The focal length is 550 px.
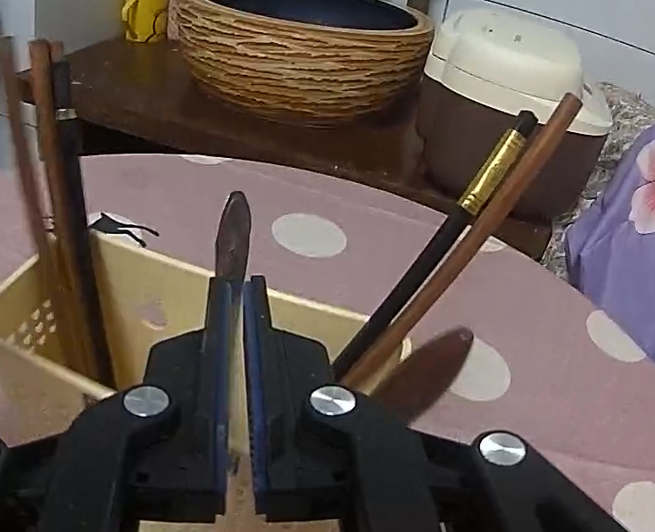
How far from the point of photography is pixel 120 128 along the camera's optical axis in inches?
27.20

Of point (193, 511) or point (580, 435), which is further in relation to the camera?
point (580, 435)

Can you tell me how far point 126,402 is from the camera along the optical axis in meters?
0.081

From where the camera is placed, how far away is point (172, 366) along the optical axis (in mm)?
98

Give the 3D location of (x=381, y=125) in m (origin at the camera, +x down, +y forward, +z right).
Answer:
(-0.199, 0.772, 0.080)

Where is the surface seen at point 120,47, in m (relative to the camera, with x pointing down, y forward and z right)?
(-0.388, 0.881, -0.371)

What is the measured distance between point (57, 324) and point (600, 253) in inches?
22.82

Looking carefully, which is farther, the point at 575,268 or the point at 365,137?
the point at 365,137

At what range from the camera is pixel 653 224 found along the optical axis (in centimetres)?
57.1

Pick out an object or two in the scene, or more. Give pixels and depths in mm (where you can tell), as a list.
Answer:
- cream slotted utensil basket [21,328]: 188 mm
- wooden spoon [436,363]: 137 mm
- slim brown wooden utensil [236,229]

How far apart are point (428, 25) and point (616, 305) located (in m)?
0.471

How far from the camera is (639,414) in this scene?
15.52 inches

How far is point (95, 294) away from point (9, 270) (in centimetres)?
24.4

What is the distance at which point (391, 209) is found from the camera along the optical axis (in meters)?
0.590

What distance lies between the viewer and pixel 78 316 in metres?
0.208

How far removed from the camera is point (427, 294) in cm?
19.1

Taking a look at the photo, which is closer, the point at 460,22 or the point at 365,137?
the point at 460,22

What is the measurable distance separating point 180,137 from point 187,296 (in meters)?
0.507
